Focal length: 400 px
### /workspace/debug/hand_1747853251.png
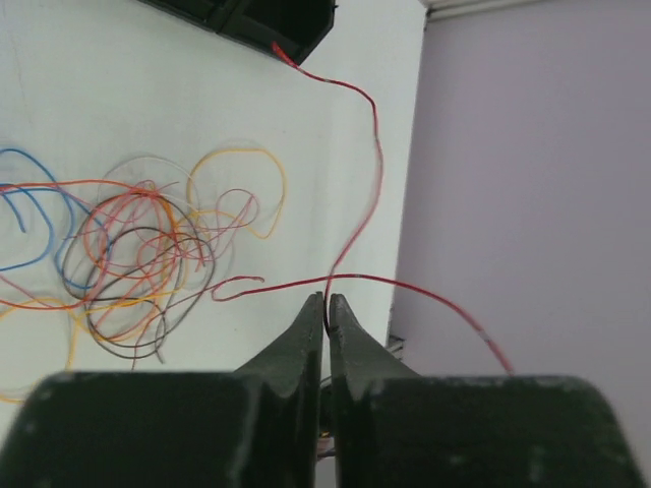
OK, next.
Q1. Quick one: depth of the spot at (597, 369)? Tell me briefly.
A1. Close to 28.2 inches.

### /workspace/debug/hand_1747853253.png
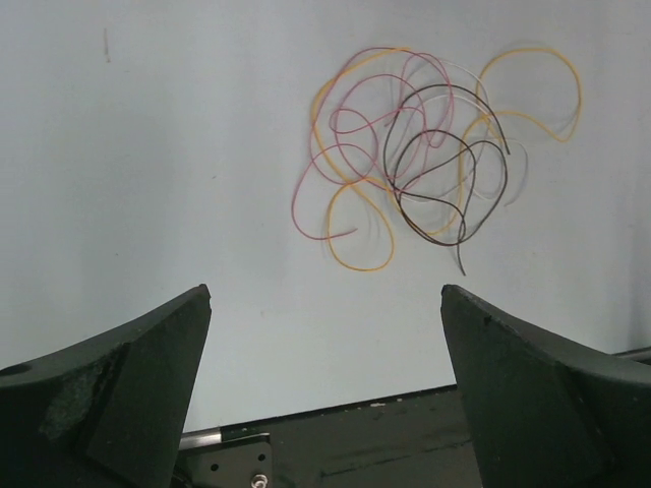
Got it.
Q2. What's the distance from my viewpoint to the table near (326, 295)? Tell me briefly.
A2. It's 14.6 inches away.

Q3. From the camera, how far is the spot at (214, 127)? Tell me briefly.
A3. About 13.0 inches from the camera.

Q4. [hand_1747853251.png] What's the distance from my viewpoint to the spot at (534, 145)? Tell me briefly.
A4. 30.0 inches or so.

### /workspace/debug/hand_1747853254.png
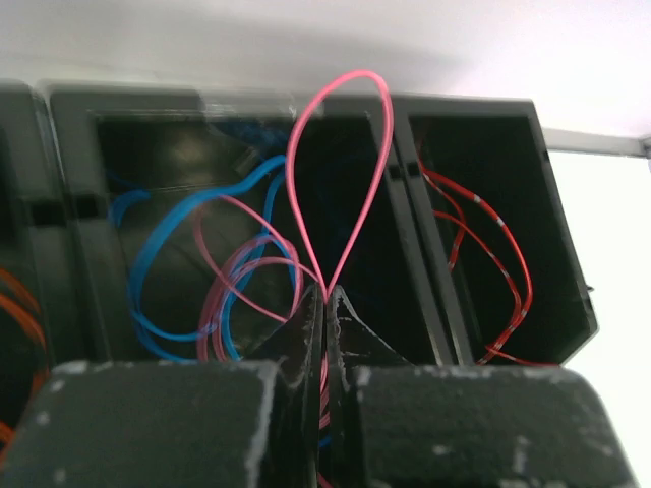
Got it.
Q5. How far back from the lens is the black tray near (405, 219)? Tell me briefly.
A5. Its depth is about 6.6 inches.

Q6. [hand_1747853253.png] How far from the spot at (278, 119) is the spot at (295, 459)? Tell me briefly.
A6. Around 12.2 inches.

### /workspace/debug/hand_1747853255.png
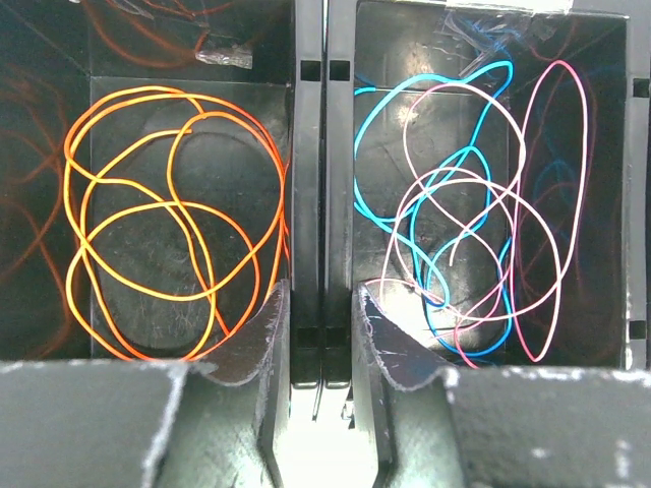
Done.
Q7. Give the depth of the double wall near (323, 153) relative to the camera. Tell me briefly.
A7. 4.9 inches or so.

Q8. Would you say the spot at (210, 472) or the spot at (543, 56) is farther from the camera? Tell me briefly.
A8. The spot at (543, 56) is deeper.

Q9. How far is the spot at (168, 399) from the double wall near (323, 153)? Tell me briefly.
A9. approx 4.0 inches

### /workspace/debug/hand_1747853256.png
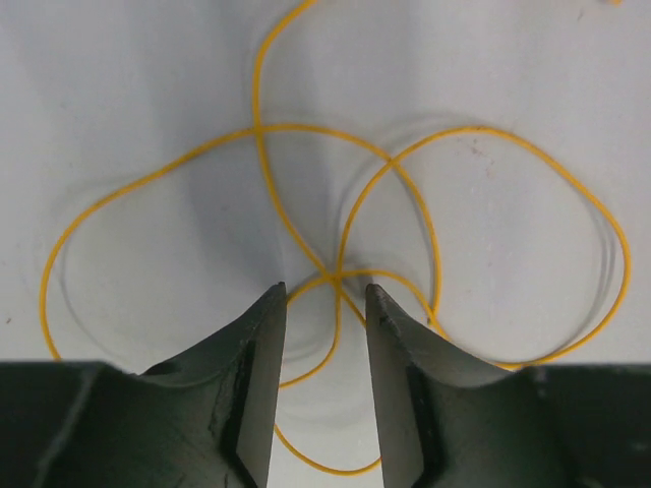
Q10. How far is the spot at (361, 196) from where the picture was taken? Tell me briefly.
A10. Looks like 5.6 inches.

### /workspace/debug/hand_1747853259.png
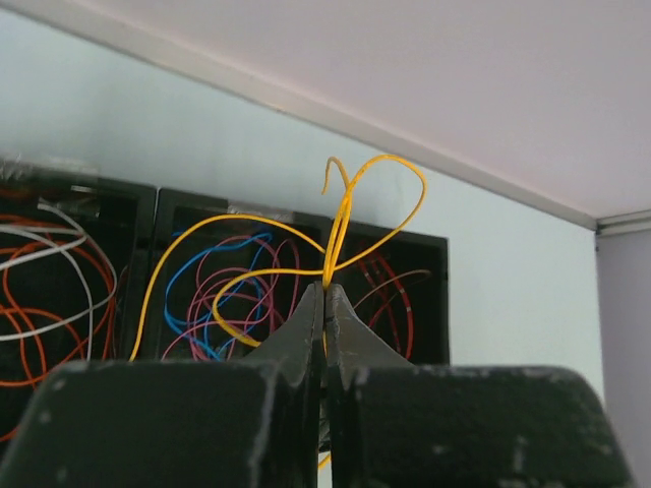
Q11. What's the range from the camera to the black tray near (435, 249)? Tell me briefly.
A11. It's roughly 13.6 inches from the lens.

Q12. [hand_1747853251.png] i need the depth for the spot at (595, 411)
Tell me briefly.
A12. It's about 1.2 inches away.

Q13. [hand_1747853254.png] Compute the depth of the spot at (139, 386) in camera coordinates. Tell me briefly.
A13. Roughly 1.3 inches from the viewpoint.

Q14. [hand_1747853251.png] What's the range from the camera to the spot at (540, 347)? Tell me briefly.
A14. Roughly 30.3 inches from the viewpoint.

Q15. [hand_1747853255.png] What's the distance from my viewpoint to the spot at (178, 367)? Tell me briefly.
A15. 1.3 inches from the camera.

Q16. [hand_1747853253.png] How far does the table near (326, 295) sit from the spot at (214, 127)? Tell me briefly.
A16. That's roughly 7.0 inches.

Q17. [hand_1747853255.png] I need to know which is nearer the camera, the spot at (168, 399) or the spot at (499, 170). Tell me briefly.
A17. The spot at (168, 399) is closest.

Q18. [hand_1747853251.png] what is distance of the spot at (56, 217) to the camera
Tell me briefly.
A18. The spot at (56, 217) sits about 12.8 inches away.

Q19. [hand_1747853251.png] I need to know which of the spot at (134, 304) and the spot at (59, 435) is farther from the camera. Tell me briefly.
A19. It's the spot at (134, 304).

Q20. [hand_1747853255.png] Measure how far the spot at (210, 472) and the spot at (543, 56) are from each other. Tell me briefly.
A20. About 8.5 inches, straight-line.

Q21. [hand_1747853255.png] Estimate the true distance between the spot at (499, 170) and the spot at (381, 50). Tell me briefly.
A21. Estimated: 3.8 inches.

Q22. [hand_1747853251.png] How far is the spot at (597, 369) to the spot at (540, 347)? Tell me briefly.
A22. 3.8 inches or so.

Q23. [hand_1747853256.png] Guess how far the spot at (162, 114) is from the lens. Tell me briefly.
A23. Roughly 5.2 inches from the viewpoint.

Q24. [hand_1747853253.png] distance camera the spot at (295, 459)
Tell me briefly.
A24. Maybe 14.4 inches.

